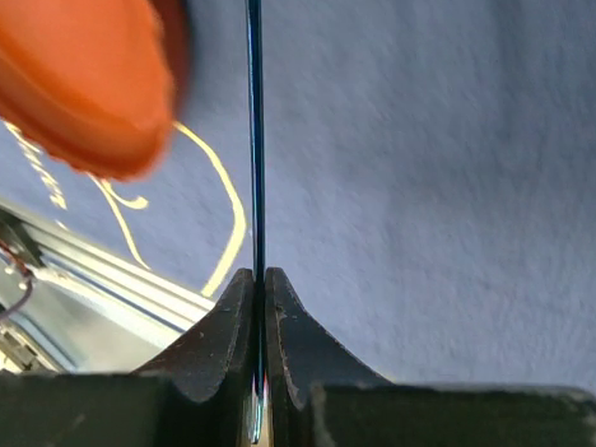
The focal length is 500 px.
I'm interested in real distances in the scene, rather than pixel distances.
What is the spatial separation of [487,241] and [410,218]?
24 millimetres

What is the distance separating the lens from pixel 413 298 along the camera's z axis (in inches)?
7.62

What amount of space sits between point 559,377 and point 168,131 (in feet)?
0.52

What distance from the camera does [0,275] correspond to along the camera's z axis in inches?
26.81

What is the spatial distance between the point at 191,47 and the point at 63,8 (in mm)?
63

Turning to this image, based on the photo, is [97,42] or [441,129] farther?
[97,42]

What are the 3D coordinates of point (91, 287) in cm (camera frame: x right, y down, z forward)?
(-18.8, 5.8, 44.6)

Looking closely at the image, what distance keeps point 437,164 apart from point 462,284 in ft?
0.17

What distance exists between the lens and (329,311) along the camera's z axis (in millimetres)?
237

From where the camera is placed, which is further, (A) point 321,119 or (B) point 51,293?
(B) point 51,293

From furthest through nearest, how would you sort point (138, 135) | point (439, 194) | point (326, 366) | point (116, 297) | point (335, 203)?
point (116, 297) > point (138, 135) > point (335, 203) > point (439, 194) > point (326, 366)

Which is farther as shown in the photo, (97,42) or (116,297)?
(116,297)

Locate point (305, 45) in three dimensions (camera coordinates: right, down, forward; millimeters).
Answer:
(2, -49, 135)

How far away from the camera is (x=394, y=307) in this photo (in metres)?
0.20

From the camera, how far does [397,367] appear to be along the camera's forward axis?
0.24 metres

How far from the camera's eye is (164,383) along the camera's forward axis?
3.4cm

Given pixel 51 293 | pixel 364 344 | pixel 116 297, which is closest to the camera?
pixel 364 344

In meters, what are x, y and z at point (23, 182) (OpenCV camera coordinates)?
(-0.196, -0.029, 0.345)

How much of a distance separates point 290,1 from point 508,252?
0.10m

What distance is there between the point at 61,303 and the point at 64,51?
17.41 inches

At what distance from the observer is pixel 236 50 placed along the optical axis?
150 millimetres

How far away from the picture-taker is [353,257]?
19.5cm

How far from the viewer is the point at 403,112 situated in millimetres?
134
